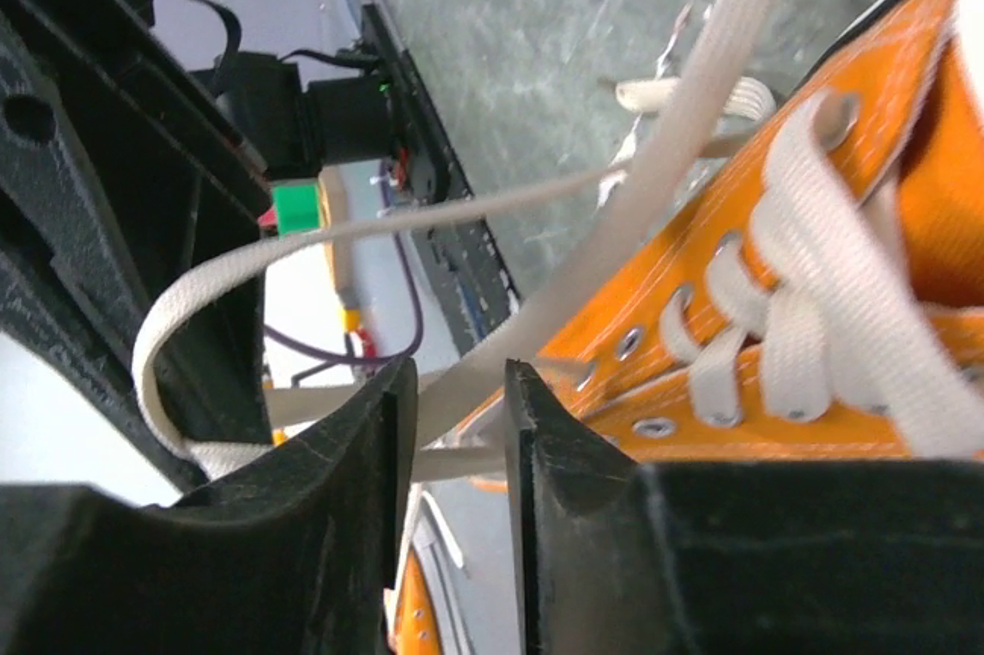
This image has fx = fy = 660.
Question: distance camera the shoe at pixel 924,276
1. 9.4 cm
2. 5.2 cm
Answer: 1

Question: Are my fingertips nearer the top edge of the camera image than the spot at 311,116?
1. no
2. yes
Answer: 1

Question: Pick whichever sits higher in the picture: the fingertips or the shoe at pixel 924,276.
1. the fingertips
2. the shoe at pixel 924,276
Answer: 2

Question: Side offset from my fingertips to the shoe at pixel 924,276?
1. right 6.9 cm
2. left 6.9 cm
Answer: 1

